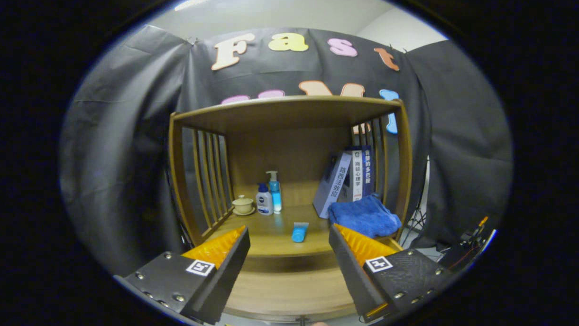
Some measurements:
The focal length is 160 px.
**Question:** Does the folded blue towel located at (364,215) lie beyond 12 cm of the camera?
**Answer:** yes

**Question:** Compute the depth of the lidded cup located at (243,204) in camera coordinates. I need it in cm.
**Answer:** about 50.4 cm

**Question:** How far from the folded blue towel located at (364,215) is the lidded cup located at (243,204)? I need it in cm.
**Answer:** about 39.2 cm

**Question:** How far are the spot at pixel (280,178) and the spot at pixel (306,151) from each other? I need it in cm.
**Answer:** about 15.9 cm

